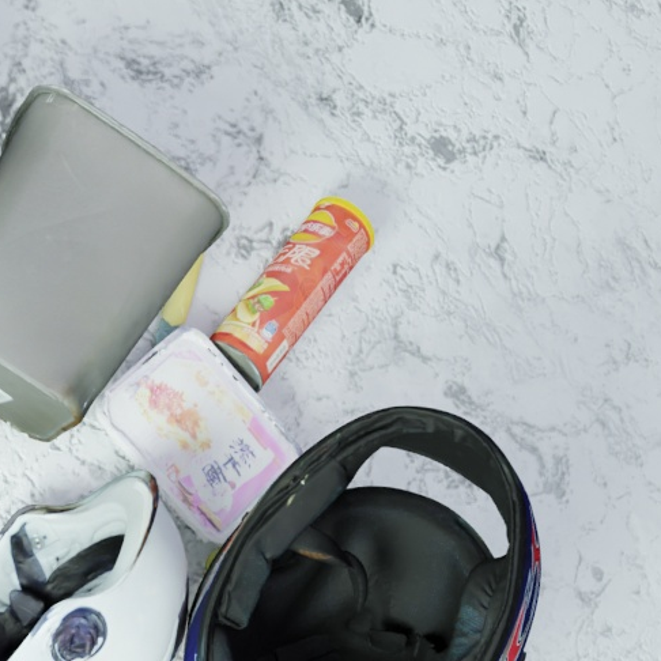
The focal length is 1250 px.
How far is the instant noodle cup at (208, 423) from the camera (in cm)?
112.6
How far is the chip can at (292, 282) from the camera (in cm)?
120.2
